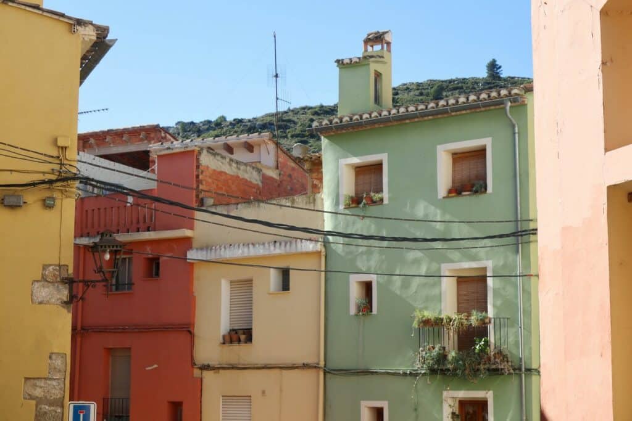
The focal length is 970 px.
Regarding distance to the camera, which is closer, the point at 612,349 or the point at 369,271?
the point at 612,349

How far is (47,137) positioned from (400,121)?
9360 mm

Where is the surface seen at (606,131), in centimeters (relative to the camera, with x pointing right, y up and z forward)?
(181, 49, 602)

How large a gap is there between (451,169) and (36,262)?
10.3 meters

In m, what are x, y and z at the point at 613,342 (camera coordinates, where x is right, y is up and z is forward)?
(1.76, -0.78, 5.73)

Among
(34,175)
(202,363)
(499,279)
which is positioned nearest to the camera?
(34,175)

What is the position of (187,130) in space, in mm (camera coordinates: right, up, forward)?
(-8125, 5091, 61375)

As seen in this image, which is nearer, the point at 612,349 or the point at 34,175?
the point at 612,349

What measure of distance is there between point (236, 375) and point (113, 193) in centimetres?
624

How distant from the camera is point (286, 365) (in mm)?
22250

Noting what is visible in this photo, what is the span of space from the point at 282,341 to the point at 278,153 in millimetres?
8699

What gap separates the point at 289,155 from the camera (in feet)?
101

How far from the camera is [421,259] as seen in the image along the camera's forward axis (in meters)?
21.0

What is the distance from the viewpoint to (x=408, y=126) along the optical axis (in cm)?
2170

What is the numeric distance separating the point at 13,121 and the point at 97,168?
13192 millimetres

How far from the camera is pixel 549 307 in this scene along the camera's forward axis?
6.48 meters

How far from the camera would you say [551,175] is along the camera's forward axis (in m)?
6.60

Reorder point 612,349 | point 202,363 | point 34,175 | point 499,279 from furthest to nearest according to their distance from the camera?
point 202,363, point 499,279, point 34,175, point 612,349

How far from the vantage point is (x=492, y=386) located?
1967 centimetres

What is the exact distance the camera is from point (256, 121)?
59.0 metres

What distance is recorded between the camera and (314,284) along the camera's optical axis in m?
22.4

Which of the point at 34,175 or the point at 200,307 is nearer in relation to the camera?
the point at 34,175

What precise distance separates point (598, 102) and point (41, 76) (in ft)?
34.3
